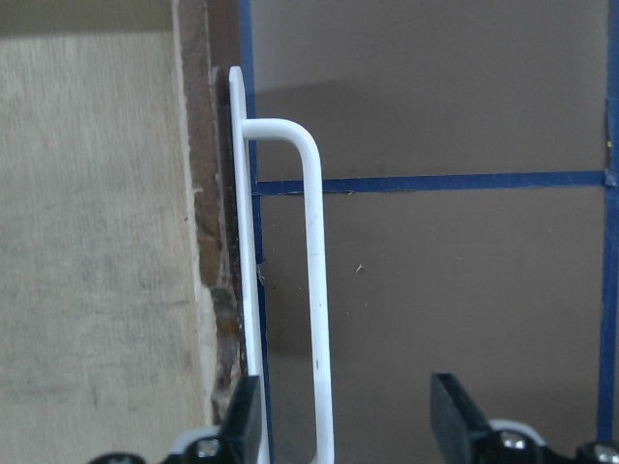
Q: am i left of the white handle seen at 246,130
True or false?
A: false
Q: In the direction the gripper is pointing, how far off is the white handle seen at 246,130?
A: 0.024 m
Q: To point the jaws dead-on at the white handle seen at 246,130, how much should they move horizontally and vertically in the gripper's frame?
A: left 0.038 m, then up 0.097 m
